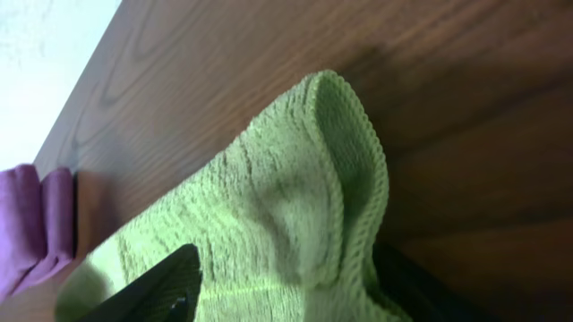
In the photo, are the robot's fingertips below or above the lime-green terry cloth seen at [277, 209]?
below

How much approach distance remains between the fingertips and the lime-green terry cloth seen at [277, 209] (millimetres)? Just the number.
13

